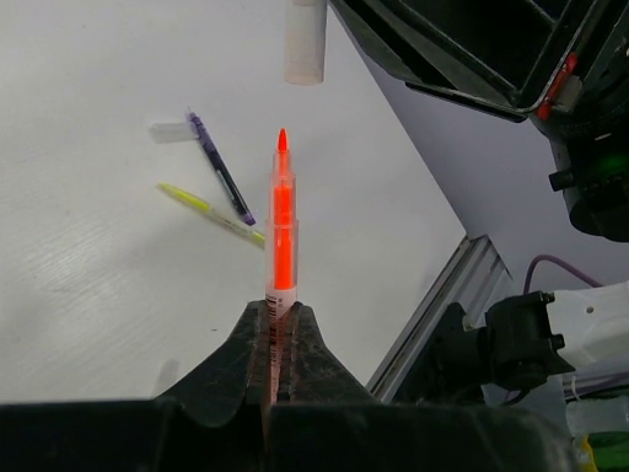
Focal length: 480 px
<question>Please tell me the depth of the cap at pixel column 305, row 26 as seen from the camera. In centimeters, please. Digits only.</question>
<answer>11.2</answer>
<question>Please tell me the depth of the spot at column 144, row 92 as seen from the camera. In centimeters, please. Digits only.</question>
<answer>41.3</answer>
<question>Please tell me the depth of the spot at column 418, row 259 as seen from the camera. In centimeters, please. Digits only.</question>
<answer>63.0</answer>
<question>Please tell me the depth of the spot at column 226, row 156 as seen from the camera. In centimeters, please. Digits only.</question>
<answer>45.6</answer>
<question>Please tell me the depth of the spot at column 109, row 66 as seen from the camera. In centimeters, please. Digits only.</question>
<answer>39.8</answer>
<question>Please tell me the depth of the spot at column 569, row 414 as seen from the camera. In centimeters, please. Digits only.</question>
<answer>77.6</answer>
